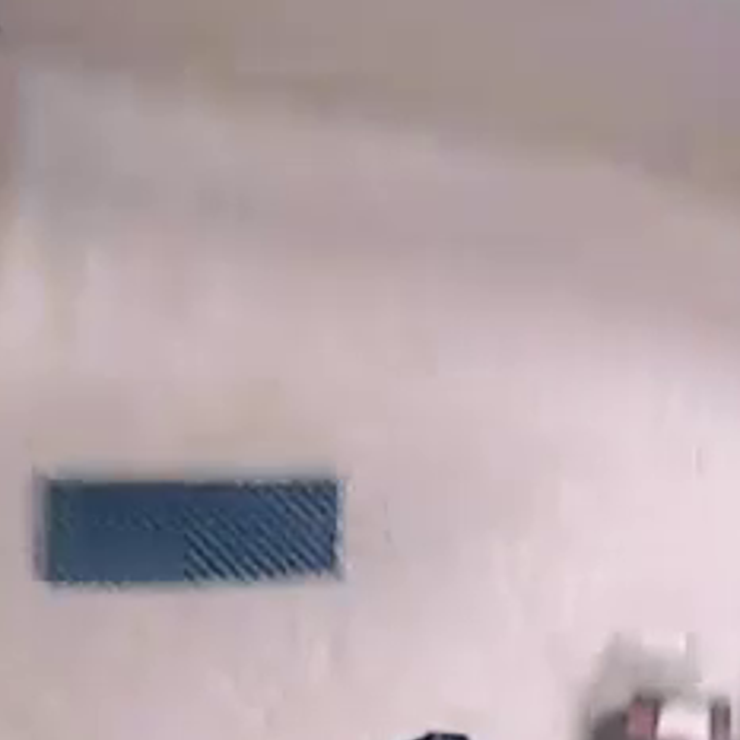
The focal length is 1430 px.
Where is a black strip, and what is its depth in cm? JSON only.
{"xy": [192, 528], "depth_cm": 24.4}
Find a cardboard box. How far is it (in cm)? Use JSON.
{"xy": [481, 201], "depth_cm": 25.1}
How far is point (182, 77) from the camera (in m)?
0.250
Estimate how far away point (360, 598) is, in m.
0.244
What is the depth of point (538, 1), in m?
0.202
